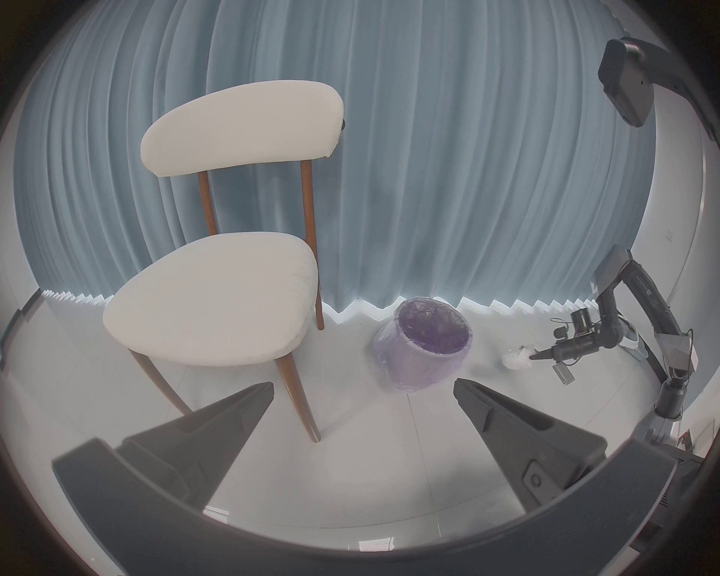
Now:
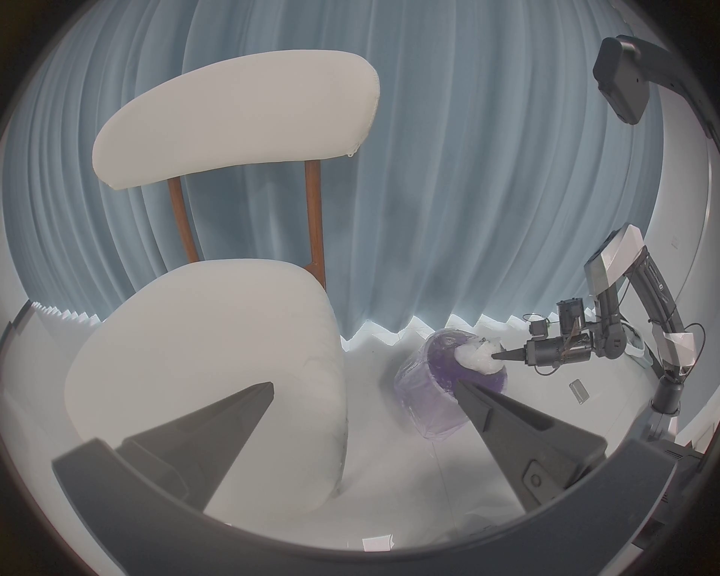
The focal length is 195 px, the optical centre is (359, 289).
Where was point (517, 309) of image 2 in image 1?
[500, 294]
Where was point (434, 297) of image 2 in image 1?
[416, 278]
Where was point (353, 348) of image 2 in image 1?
[344, 320]
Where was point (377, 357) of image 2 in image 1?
[364, 328]
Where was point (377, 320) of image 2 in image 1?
[366, 297]
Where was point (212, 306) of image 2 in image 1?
[233, 254]
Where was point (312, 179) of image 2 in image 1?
[305, 174]
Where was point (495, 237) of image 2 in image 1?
[469, 223]
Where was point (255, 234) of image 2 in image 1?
[263, 218]
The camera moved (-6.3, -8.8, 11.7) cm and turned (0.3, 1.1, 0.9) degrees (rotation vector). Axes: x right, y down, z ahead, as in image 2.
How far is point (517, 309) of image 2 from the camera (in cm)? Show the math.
In image 1: (500, 294)
Lens distortion: too large to triangulate
Depth by eye ≈ 87.6 cm
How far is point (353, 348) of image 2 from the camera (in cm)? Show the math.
In image 1: (344, 320)
Lens distortion: small
Corrected for the turn = (344, 320) rotated by (-0.3, -1.1, -0.9) degrees = (341, 321)
Parallax in y = 321 − 348 = -27 px
Pixels from centre = 321 − 289 = 32 px
Depth = (focal length × move down − pixels from centre × move ahead) ÷ parallax = (195 × (-8.8) − 32 × 11.7) ÷ (-27) = (-1716 − 374.4) ÷ (-27) = -2090.4 ÷ (-27) = 77.4 cm
